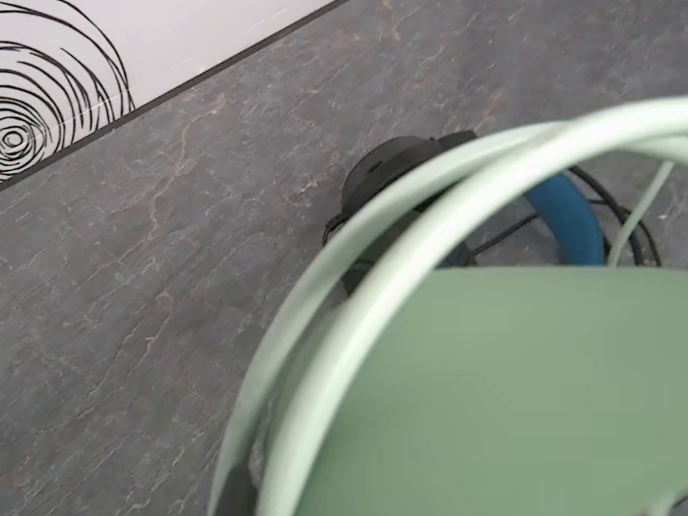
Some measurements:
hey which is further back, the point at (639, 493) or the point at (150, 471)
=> the point at (150, 471)
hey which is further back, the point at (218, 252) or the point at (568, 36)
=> the point at (568, 36)
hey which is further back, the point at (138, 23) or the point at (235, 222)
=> the point at (138, 23)
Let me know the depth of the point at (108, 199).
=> ~54.1cm
